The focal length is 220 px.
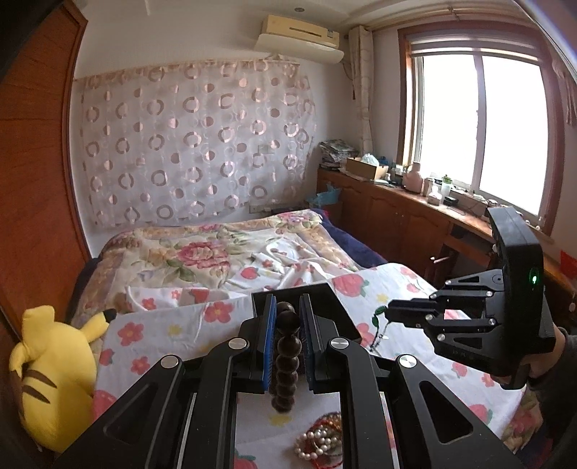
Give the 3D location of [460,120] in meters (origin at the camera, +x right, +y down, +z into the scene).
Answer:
(1.413, -1.026, 1.188)

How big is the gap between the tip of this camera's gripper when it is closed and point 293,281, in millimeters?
642

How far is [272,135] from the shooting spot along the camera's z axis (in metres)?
1.904

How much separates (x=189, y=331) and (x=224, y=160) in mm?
1828

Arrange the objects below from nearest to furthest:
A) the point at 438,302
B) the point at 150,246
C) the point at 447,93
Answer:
1. the point at 438,302
2. the point at 150,246
3. the point at 447,93

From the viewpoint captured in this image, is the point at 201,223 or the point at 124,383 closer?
the point at 124,383

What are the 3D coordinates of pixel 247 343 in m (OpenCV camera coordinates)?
(-0.015, 0.036, 0.074)

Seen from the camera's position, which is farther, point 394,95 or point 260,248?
point 394,95

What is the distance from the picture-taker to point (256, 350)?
0.072 meters

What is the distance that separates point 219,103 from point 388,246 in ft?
6.100

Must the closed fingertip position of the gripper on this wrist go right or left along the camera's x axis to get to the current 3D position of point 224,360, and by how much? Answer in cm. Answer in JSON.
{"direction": "left", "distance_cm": 2.1}

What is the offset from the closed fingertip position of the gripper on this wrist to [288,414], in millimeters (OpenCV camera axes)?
(1, 171, 82)

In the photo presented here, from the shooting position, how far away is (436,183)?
142.6cm

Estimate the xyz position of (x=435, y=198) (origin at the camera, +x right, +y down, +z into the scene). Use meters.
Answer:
(1.005, -0.323, 1.253)

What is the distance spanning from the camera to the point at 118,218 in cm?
159.8

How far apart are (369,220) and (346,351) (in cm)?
182.2

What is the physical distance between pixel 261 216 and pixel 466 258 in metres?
1.864

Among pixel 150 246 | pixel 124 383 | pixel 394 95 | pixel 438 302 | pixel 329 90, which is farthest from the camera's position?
pixel 329 90

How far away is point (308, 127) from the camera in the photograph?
6.576 ft

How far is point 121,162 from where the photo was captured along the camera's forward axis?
4.663ft

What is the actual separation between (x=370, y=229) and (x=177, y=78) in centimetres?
212.5

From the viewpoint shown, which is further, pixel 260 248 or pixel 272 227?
pixel 272 227

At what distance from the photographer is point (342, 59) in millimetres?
1756

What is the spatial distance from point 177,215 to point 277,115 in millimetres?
1321

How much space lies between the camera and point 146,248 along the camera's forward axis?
99.4 cm

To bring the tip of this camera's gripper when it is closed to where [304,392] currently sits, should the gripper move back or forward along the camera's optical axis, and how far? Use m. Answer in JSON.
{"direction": "forward", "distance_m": 0.112}

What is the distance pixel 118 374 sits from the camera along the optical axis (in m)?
0.216
